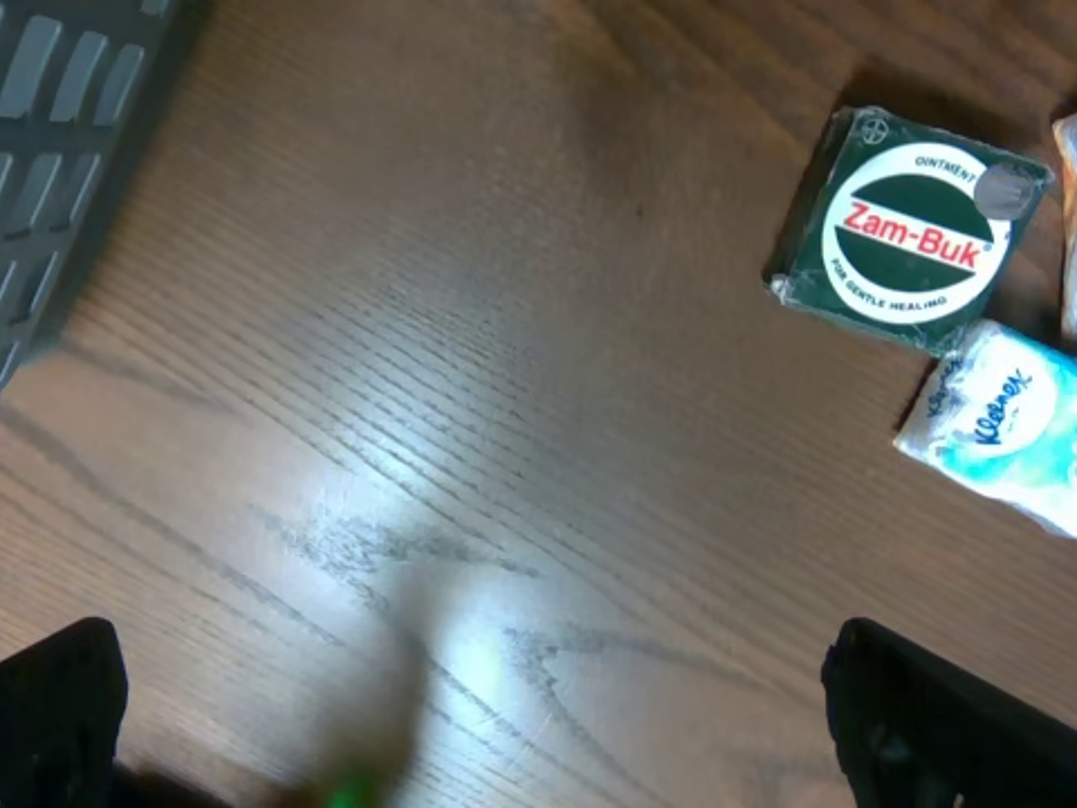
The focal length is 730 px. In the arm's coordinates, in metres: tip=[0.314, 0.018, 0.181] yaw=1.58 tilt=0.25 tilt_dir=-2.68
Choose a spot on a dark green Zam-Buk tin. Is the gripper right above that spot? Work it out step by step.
Dark green Zam-Buk tin: pixel (907, 223)
Where the gripper would land: (519, 377)
Offset right in the picture: about 0.122 m
Offset up in the picture: about 0.059 m
Picture right, in the arm's axes = (cos(yaw), sin(yaw)) = (cos(1.58), sin(1.58)) = (-0.009, 1.000)
Picture up, in the arm's axes = (-sin(yaw), cos(yaw)) = (-1.000, -0.009)
Move = offset right * picture right + offset up * picture up = 0.122 * (-0.009, 1.000) + 0.059 * (-1.000, -0.009) = (-0.060, 0.121) m
New position = tip + move = (0.314, 0.018) + (-0.060, 0.121) = (0.254, 0.139) m
Length of the move = sqrt((-0.060)^2 + 0.121^2) = 0.135 m
Lined up (within 0.02 m)? 0.135 >= 0.02, so no
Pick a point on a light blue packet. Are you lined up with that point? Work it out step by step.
Light blue packet: pixel (1042, 429)
Where the gripper would land: (519, 377)
Offset right in the picture: about 0.171 m
Offset up in the picture: about -0.005 m
Picture right, in the arm's axes = (cos(yaw), sin(yaw)) = (cos(1.58), sin(1.58)) = (-0.009, 1.000)
Picture up, in the arm's axes = (-sin(yaw), cos(yaw)) = (-1.000, -0.009)
Move = offset right * picture right + offset up * picture up = 0.171 * (-0.009, 1.000) + (-0.005) * (-1.000, -0.009) = (0.003, 0.171) m
New position = tip + move = (0.314, 0.018) + (0.003, 0.171) = (0.317, 0.189) m
Length of the move = sqrt(0.003^2 + 0.171^2) = 0.171 m
Lined up (within 0.02 m)? 0.171 >= 0.02, so no
